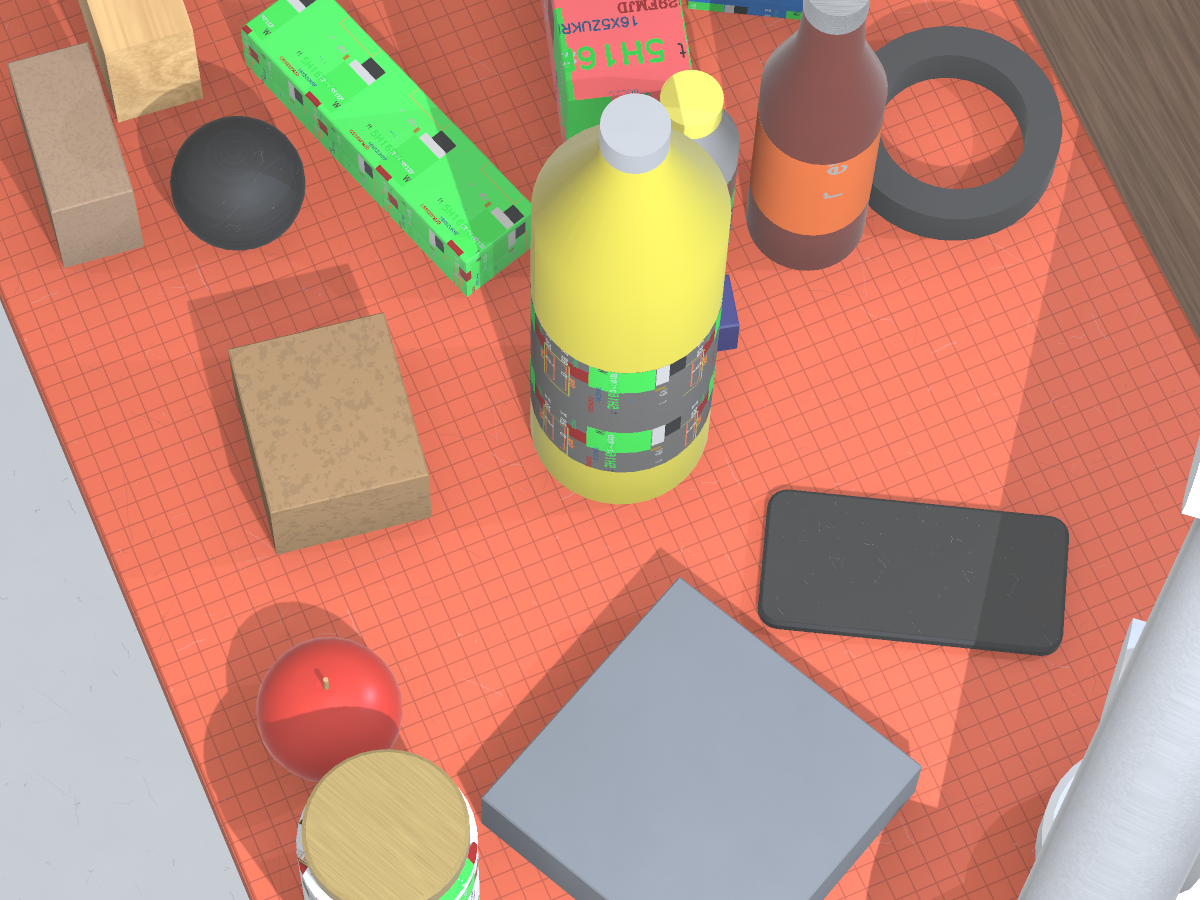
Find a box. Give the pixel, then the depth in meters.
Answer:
(390,138), 1.985 meters

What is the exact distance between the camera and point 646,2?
1977mm

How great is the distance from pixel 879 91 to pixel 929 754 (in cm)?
31.5

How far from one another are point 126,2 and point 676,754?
46.6 centimetres

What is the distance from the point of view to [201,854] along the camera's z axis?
2707 millimetres

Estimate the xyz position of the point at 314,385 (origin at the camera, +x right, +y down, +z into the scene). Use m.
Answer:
(-0.137, -0.031, 1.915)

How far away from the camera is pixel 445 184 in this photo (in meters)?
1.975

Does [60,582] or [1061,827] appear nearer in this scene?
[1061,827]

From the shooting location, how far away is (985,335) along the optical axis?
1.991m

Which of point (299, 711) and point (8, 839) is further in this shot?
point (8, 839)

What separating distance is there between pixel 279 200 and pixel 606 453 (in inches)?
8.32

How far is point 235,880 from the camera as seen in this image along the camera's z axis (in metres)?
2.700

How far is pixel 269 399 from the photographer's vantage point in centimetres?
191.2

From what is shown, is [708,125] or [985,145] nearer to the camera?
[708,125]

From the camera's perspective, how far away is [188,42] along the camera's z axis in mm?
1981

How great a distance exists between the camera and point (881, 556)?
6.347ft

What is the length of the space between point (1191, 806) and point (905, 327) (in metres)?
0.450

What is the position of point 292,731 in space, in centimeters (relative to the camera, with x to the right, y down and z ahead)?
(-14.2, 13.0, 184.5)
